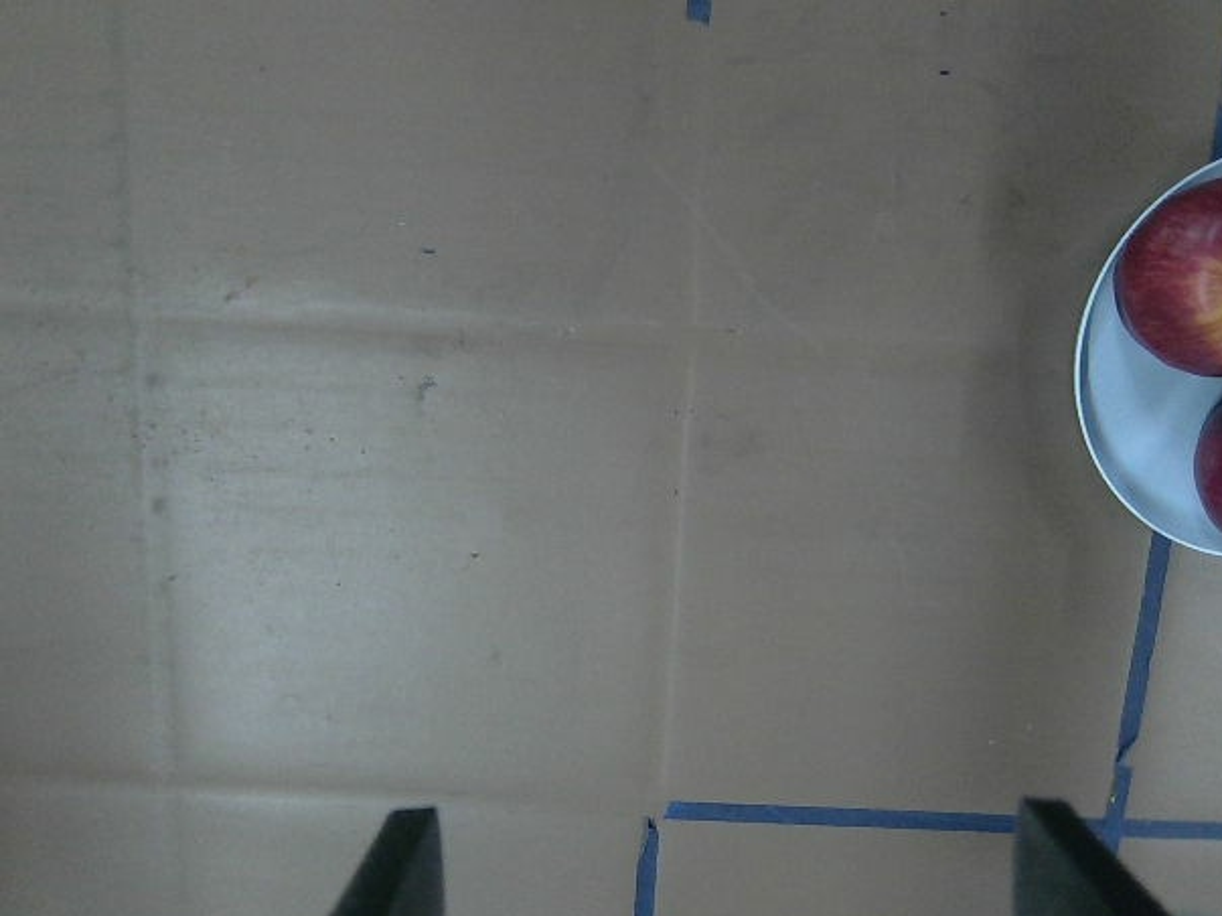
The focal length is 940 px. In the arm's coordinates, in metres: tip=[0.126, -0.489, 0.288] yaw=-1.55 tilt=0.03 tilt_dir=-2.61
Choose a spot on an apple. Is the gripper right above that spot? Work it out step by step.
Apple: at (1204, 282)
Spot straight below the gripper: (673, 531)
Gap right in the image: about 0.202 m
Gap up in the image: about 0.105 m
Image right, in the arm's axes = (cos(yaw), sin(yaw)) = (cos(-1.55), sin(-1.55)) = (0.021, -1.000)
Image up, in the arm's axes = (-sin(yaw), cos(yaw)) = (1.000, 0.021)
Move = gap right * image right + gap up * image up = 0.202 * (0.021, -1.000) + 0.105 * (1.000, 0.021) = (0.109, -0.200) m
Target = tip + move = (0.126, -0.489) + (0.109, -0.200) = (0.235, -0.689) m
Distance to move = sqrt(0.109^2 + (-0.200)^2) = 0.228 m
Lined up (within 0.02 m)? 0.228 >= 0.02, so no
